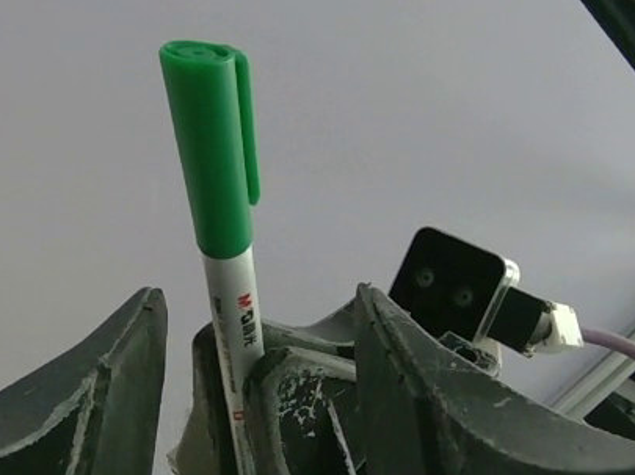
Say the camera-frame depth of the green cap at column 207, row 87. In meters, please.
~0.105 meters
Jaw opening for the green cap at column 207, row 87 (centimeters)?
~1.4 centimeters
